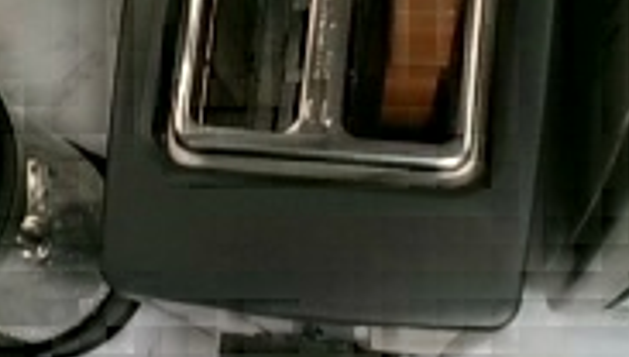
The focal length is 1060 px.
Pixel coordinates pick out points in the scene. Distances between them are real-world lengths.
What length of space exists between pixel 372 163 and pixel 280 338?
6.8 centimetres

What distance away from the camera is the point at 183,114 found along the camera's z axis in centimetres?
33.0

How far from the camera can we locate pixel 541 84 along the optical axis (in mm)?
321

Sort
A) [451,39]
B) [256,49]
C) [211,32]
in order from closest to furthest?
[451,39], [211,32], [256,49]

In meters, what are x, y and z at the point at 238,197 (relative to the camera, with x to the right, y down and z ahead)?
(-0.023, 0.006, 0.323)

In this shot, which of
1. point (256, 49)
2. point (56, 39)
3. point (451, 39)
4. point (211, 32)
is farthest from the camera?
point (56, 39)

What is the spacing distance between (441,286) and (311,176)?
52mm

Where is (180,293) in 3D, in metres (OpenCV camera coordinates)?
(-0.040, 0.035, 0.316)

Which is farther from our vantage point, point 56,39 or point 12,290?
point 56,39

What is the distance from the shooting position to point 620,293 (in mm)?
388

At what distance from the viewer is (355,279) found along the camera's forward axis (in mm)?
314

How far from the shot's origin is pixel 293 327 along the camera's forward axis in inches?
13.28

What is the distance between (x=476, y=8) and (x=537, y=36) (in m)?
0.02

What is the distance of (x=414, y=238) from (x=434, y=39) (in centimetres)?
5.9

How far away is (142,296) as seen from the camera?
1.045 ft

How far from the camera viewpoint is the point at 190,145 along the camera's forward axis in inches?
12.91

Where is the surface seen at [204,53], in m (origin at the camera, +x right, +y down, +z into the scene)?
(-0.036, -0.041, 0.344)

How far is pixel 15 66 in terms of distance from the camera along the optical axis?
52.7cm

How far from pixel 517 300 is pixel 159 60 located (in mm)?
132

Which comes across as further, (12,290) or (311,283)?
(12,290)

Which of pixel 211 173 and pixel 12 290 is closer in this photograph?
pixel 211 173

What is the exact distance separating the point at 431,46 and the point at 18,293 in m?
0.17

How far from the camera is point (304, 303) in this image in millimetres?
314
